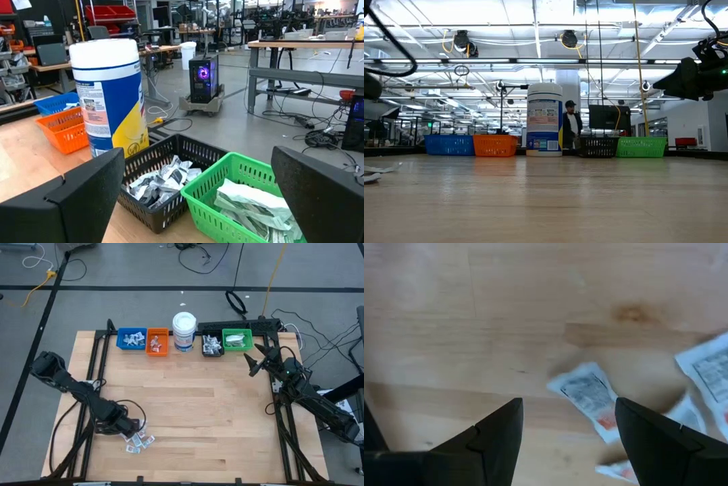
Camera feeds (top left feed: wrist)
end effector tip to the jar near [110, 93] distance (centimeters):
26.9
